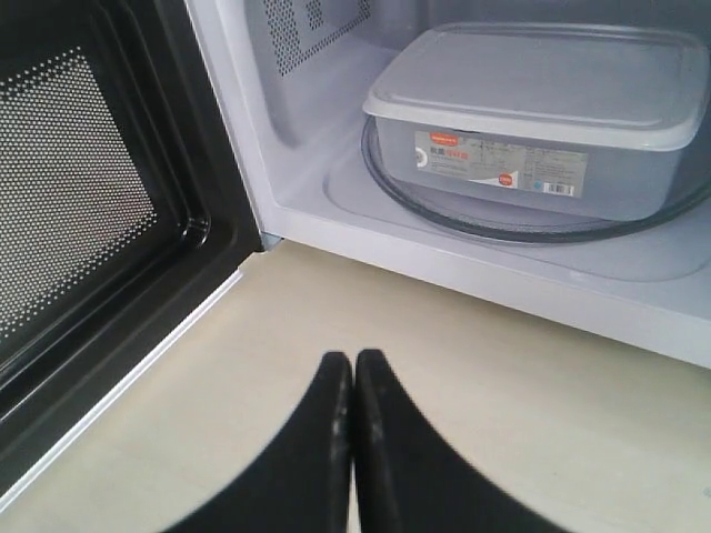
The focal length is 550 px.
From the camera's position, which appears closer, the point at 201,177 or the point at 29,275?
the point at 29,275

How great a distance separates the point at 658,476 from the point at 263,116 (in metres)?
0.301

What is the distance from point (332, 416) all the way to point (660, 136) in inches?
9.97

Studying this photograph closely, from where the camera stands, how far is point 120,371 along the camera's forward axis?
0.335 meters

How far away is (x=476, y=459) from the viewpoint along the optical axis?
0.278 metres

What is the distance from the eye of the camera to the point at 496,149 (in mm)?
312

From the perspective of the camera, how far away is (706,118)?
0.302 meters

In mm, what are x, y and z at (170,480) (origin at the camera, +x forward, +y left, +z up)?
(293, 97, -126)

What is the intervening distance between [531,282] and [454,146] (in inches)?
3.57

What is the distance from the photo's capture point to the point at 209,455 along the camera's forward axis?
301 millimetres

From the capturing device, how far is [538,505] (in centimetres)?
25.6

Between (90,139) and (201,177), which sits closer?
(90,139)

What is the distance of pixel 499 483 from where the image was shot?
0.267 meters

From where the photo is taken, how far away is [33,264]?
0.288 meters

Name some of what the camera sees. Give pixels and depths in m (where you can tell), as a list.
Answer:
- glass turntable [534,227]
- container [546,111]: 0.300 m

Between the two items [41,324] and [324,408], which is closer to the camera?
[324,408]

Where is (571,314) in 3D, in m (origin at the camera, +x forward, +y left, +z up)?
(0.305, -0.121, -0.039)

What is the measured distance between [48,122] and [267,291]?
0.179 meters
